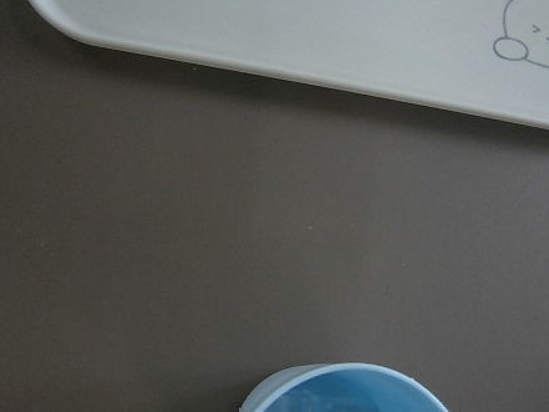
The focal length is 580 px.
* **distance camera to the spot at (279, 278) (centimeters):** 25
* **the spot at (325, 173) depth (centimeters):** 26
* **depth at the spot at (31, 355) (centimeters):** 23
